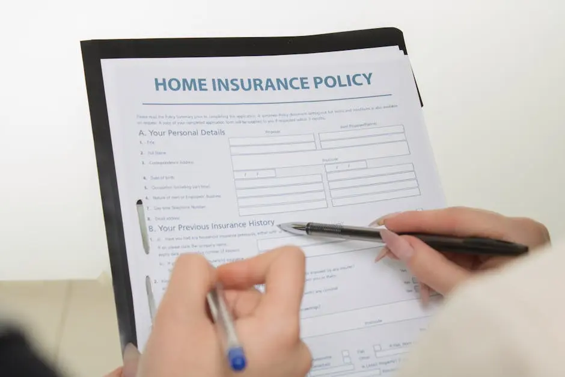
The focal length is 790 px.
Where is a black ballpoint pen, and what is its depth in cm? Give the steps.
Pixel: (427, 239)
Edges: (279, 224), (528, 249)
Span in the image = √((528 - 279)² + (249 - 224)²) = 250 px
Physical span ≈ 14.0 cm
Depth = focal length × physical span / span in the image = 790 × 14.0 / 250 = 44.2 cm
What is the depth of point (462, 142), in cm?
56.7
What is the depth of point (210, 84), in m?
0.48
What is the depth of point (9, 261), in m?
0.52
